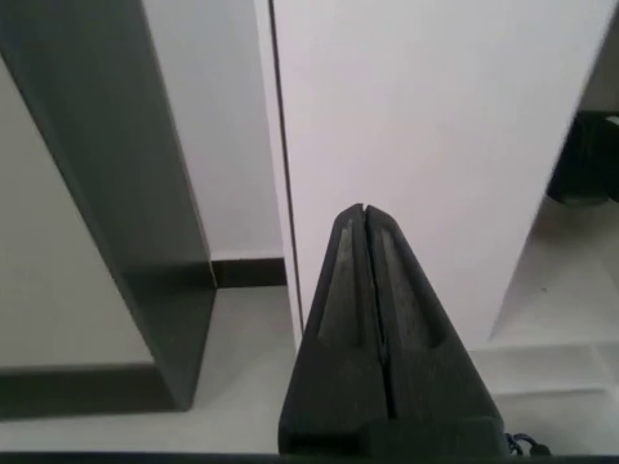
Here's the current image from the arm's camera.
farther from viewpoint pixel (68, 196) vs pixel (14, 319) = pixel (14, 319)
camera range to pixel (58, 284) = 42 centimeters
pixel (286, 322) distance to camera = 69 centimeters
